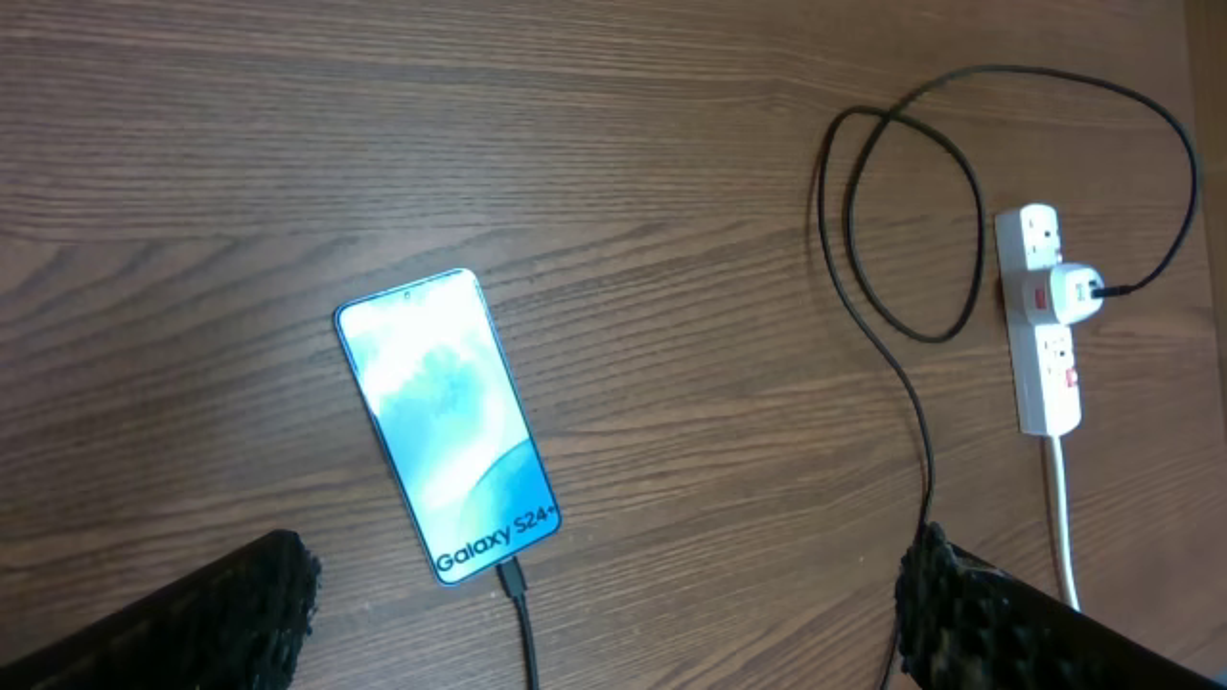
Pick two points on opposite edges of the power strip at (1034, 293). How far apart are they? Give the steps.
Real size: about 20.4 cm
Endpoints: (1024, 207), (1052, 435)
Size in pixels = sqrt((1052 - 1024)^2 + (435 - 207)^2) = 230 px
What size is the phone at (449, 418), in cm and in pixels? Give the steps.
Real size: about 15.7 cm
Endpoints: (400, 287), (503, 560)
Size in pixels = sqrt((503 - 400)^2 + (560 - 287)^2) = 292 px
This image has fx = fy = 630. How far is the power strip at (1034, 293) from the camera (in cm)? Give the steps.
Distance = focal length * real size / size in pixels = 630 * 20.4 / 230 = 55.9 cm
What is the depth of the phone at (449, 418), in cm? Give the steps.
Distance = focal length * real size / size in pixels = 630 * 15.7 / 292 = 33.9 cm
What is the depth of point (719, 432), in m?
0.42
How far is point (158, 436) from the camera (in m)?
0.28
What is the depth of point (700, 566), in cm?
40.8
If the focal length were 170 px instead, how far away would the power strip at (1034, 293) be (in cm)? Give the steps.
Distance = focal length * real size / size in pixels = 170 * 20.4 / 230 = 15.1 cm
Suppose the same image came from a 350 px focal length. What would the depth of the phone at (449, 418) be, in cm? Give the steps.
Distance = focal length * real size / size in pixels = 350 * 15.7 / 292 = 18.8 cm
